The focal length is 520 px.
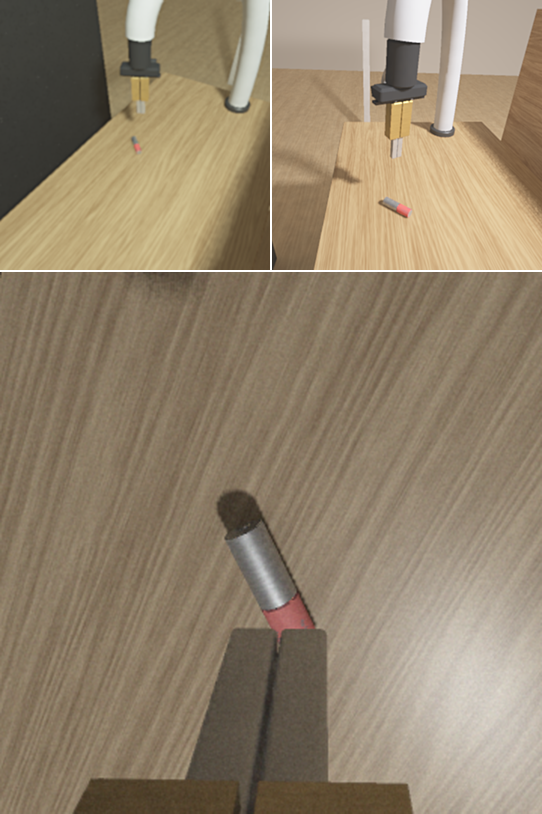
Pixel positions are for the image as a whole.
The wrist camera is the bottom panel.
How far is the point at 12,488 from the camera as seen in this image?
23.9cm

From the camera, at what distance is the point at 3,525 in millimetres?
246

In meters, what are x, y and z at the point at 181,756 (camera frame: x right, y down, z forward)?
(-0.048, 0.115, 0.283)

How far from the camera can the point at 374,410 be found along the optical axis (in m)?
0.211

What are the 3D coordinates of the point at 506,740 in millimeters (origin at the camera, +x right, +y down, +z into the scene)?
(123, 104, 261)

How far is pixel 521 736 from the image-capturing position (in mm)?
259

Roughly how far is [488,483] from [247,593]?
120 mm

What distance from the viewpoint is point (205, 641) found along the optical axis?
0.257m

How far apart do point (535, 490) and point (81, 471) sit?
0.197 m

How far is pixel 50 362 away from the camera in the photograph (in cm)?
21.9

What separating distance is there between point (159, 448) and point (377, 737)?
0.181m

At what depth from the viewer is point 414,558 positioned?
23.1 centimetres

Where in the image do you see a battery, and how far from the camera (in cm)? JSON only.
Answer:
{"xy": [267, 576], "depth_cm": 22.2}

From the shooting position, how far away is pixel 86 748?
0.287 metres
